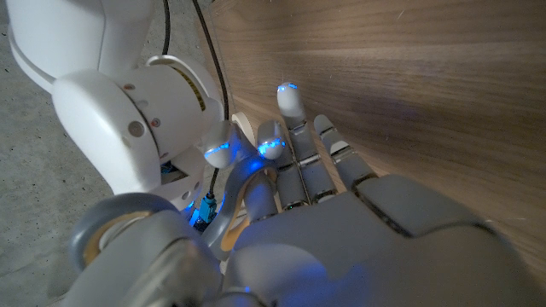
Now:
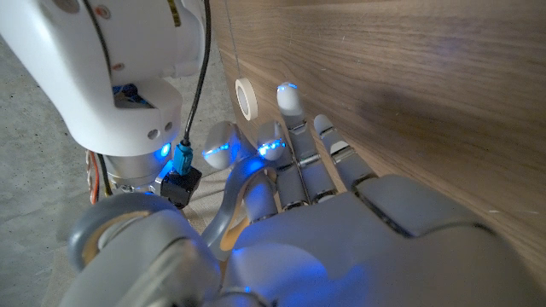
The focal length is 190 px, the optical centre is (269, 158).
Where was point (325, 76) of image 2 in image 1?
[317, 108]
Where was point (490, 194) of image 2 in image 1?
[481, 204]
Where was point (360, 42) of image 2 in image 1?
[345, 79]
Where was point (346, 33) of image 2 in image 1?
[333, 73]
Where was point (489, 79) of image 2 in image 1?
[458, 107]
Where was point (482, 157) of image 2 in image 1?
[466, 171]
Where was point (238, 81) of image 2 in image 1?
[234, 115]
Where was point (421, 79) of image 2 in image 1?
[402, 108]
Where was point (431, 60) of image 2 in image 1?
[408, 93]
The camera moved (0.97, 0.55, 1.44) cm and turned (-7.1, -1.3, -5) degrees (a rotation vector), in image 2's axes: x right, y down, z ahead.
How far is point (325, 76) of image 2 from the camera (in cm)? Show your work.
Match in image 1: (317, 108)
Lens distortion: small, but non-square pixels can throw off triangulation
Depth ≈ 24.5 cm
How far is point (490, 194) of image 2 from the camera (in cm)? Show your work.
Match in image 1: (481, 204)
Lens distortion: small
With the camera's turn undone = (481, 204) rotated by (7.1, 1.3, 5) degrees = (481, 199)
Disparity in x = 481 - 490 = -9 px, too small to triangulate
Depth ≈ 13.4 cm
